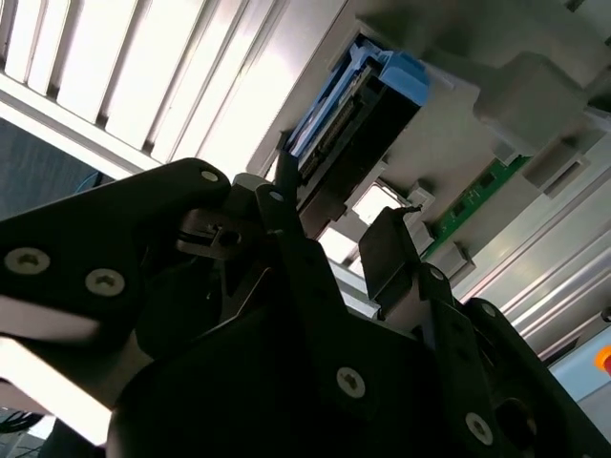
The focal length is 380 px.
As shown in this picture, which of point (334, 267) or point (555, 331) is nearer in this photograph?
point (334, 267)

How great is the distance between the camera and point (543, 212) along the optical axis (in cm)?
30.6

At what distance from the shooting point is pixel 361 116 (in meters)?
0.132

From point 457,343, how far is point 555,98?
4.00 inches

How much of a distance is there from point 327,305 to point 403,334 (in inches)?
0.97

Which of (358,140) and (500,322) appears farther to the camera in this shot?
(358,140)

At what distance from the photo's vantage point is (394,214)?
151 mm

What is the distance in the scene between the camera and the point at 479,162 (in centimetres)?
28.5

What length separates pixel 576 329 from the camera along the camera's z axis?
372mm

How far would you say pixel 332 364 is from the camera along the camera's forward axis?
2.54 inches

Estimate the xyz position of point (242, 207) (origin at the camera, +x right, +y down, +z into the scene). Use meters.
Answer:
(-0.018, -0.006, 0.112)

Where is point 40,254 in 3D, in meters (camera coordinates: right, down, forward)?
(-0.045, 0.005, 0.063)

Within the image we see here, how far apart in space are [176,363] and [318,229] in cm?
10.0

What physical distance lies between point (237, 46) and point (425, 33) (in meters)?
0.127

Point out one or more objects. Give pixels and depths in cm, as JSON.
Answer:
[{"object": "disk", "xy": [358, 100], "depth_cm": 12.9}]

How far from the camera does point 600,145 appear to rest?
0.276 metres

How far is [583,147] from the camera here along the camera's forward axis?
0.272m

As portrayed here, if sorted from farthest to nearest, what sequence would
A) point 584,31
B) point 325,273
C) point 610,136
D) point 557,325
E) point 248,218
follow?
1. point 557,325
2. point 610,136
3. point 584,31
4. point 248,218
5. point 325,273
